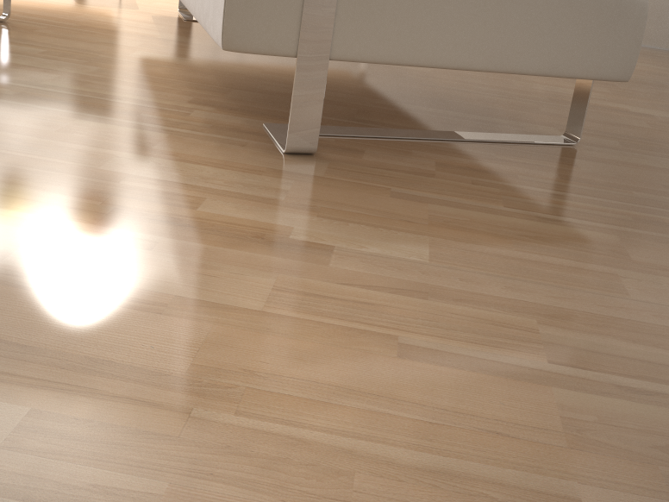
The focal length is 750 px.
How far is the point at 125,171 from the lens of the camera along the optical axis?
1.22 metres

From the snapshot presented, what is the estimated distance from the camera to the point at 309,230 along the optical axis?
1099mm

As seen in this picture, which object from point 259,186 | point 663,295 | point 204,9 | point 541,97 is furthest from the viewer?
point 541,97

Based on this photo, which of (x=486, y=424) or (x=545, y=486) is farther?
(x=486, y=424)

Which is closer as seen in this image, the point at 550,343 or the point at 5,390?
the point at 5,390

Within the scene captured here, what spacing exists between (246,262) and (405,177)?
1.61 feet

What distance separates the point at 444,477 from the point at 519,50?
39.9 inches

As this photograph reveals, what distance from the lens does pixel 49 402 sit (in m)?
0.69

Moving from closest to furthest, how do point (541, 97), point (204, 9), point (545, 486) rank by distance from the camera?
point (545, 486), point (204, 9), point (541, 97)

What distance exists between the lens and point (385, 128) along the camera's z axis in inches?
65.2

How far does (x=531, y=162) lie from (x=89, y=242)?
37.9 inches

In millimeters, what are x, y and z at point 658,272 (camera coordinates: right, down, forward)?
(477, 30, 1130)

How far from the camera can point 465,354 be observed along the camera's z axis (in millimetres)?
850

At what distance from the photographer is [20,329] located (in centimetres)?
78

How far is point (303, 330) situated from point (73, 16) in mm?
2049

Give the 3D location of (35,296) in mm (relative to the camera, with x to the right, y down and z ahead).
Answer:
(-322, 47, 840)

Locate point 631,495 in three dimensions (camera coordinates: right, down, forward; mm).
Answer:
(251, 202, 681)

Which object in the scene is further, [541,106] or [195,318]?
[541,106]

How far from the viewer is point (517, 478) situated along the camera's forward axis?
2.24ft

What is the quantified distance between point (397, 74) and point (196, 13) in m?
0.91

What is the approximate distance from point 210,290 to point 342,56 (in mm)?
619

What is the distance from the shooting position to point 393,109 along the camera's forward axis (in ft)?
6.09

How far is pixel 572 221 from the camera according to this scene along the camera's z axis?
1.28 metres
